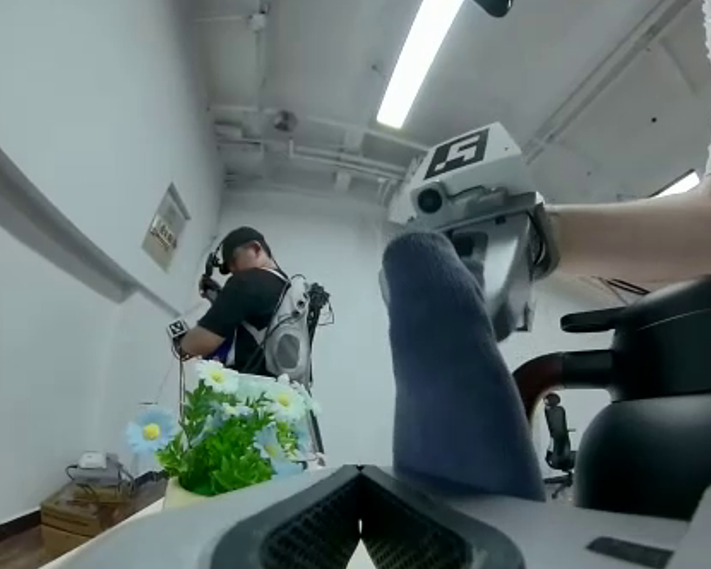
For this image, determine the depth of point 216,216. 267 centimeters
How much distance separates the camera from point 189,269? 220 centimeters
How much is the distance from point 170,197 to point 578,408? 513 centimeters
depth from camera for point 578,408 264 centimeters
Give an estimate of the distance between point 189,269 and point 406,276. 263 centimeters
camera to point 170,197 distance pls 173 centimeters
